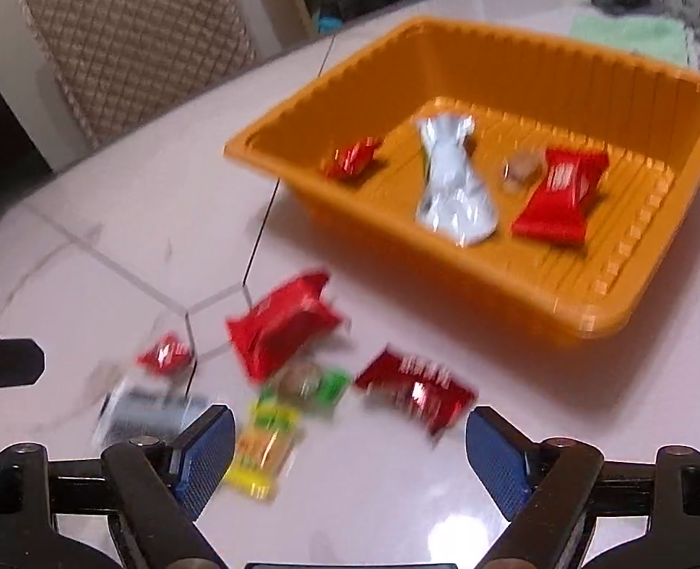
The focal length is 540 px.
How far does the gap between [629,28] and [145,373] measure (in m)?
0.488

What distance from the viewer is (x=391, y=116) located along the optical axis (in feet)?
1.370

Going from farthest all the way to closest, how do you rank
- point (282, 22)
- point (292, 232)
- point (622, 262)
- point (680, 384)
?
point (282, 22) → point (292, 232) → point (622, 262) → point (680, 384)

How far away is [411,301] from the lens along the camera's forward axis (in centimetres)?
31.0

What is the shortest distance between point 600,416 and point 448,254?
107mm

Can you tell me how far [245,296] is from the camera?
351mm

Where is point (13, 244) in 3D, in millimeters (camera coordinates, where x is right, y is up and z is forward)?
(-373, 44, 513)

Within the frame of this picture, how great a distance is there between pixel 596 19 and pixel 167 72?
3.095 feet

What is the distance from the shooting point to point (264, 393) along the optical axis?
0.281 meters

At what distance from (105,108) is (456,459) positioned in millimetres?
1140

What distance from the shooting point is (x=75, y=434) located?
0.313m

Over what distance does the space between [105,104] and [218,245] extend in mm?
900

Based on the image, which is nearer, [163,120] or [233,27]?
[163,120]

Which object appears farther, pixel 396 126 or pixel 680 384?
pixel 396 126

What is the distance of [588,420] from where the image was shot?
9.13 inches

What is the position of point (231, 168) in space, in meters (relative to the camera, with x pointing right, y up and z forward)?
(-0.105, 0.103, 0.463)

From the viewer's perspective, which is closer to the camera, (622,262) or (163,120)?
(622,262)

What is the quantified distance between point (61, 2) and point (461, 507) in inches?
46.79

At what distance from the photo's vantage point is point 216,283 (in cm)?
36.8

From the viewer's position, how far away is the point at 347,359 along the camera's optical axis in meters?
0.296

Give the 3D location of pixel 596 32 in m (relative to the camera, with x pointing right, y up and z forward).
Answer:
(0.223, 0.228, 0.413)

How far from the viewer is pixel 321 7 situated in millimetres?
1241

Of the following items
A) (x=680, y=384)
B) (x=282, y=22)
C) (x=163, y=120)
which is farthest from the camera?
(x=282, y=22)
